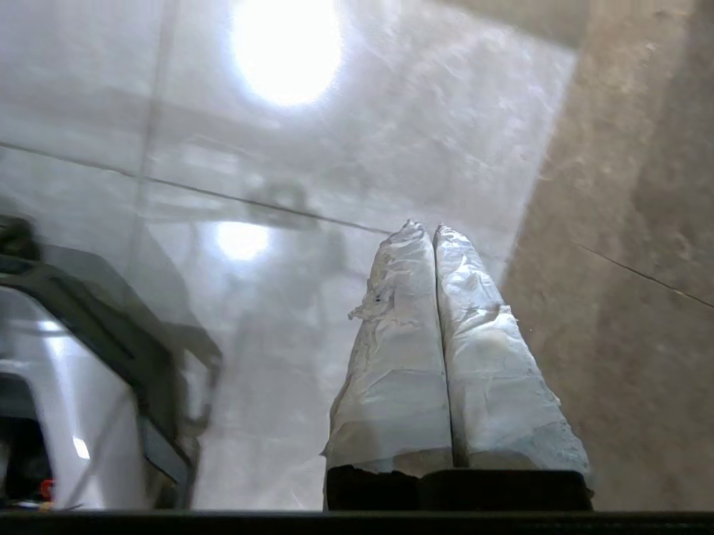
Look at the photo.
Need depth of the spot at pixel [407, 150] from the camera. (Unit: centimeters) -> I'd say 69.9 centimeters.
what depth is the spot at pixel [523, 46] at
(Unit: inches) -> The spot at pixel [523, 46] sits about 26.8 inches away.
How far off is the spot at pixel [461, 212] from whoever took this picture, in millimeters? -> I'd say 737 millimeters.
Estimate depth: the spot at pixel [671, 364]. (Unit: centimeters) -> Somewhere near 44.4 centimeters.
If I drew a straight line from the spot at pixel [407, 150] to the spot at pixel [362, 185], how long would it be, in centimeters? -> Looks like 8.3 centimeters.
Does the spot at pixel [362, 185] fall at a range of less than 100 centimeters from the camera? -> Yes
